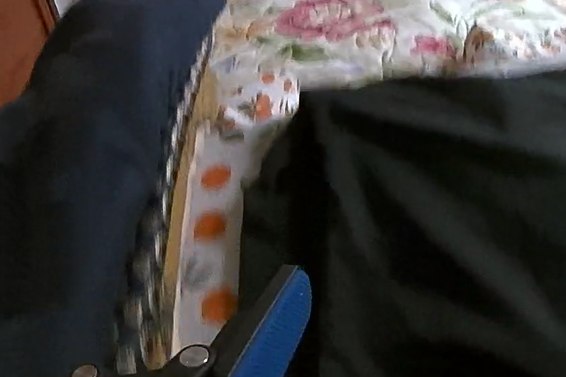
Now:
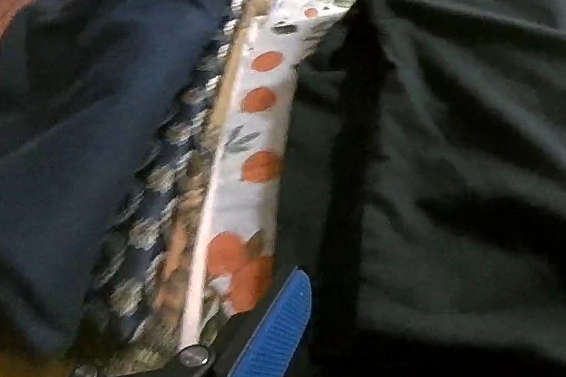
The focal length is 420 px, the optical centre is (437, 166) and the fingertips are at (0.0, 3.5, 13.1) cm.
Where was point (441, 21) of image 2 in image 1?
[386, 134]
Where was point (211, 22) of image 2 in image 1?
[148, 179]
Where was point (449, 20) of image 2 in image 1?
[395, 132]
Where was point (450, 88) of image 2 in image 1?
[397, 217]
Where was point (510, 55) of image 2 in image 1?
[459, 168]
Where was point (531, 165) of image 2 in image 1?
[481, 304]
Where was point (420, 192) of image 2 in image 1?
[372, 341]
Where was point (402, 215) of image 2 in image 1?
[356, 366]
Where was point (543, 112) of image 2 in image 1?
[493, 238]
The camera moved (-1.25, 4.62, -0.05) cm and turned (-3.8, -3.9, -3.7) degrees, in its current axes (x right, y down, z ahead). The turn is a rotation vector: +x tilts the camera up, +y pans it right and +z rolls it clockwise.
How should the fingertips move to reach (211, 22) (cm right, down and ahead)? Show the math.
Same point in image 1: (148, 179)
Lens distortion: too large to triangulate
Depth ≈ 14.3 cm
Right of the camera ≈ -9.0 cm
Down from the camera ≈ -5.8 cm
From the fingertips = (right, down, depth) - fingertips = (-9.0, -5.8, 14.3) - (0.0, 3.5, 13.1) = (-9.0, -9.3, 1.2) cm
Between the fingers? no
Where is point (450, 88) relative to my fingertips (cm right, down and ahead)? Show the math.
Same point in image 1: (397, 217)
Lens distortion: small
With the camera's turn undone = (397, 217) rotated by (3.8, 3.9, 3.7) degrees = (424, 187)
Disparity in y = 187 - 88 = 99 px
Pixels from centre = 187 - 166 = 21 px
Depth = (focal length · move down - pixels from centre · move ahead) / disparity = (420 · 4.62 - 21 · (-0.05)) / 99 = (1940.4 - (-1.05)) / 99 = 1941.45 / 99 = 19.6 cm
Right of the camera = (x - centre x) · depth / focal length = (450 - 437) · 19.6 / 420 = 0.6 cm
Down from the camera = (y - centre y) · depth / focal length = (88 - 166) · 19.6 / 420 = -3.6 cm
From the fingertips = (right, down, depth) - fingertips = (0.6, -3.6, 19.6) - (0.0, 3.5, 13.1) = (0.6, -7.1, 6.5) cm
Between the fingers? no
